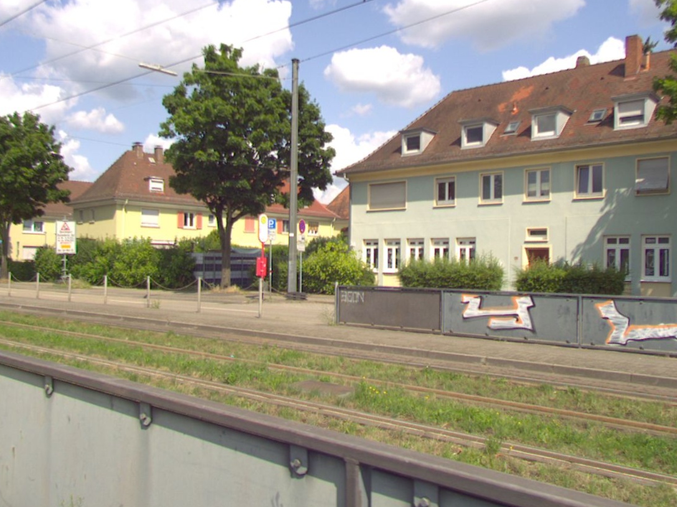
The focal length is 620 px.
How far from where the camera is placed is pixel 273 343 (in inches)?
480

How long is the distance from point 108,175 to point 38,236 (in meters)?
19.0

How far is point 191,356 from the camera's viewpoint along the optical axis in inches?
436

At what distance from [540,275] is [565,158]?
5.82 meters

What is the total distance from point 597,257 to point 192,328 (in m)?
17.7

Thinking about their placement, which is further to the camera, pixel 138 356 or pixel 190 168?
pixel 190 168

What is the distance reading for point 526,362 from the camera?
30.7 ft

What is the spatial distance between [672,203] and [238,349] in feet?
62.3

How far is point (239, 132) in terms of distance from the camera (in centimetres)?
2866

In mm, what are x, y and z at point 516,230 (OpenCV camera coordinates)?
(7815, -991, 27565)

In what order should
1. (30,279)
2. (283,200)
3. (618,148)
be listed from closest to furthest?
(618,148) < (283,200) < (30,279)

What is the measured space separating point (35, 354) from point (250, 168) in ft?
58.8

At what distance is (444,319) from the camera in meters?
11.9

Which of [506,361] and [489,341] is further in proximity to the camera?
[489,341]

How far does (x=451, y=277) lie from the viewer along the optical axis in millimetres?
25126

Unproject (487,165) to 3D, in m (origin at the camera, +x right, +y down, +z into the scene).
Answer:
(6.63, -3.83, 28.02)

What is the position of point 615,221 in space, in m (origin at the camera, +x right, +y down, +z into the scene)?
(10.90, -1.23, 24.90)

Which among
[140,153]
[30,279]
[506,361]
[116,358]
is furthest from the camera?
[140,153]

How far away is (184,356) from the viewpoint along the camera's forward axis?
11.1 m

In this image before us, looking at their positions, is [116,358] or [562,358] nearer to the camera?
[562,358]

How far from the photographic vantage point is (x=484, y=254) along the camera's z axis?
28509mm

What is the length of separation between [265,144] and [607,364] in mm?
21280

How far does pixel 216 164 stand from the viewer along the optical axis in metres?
26.9
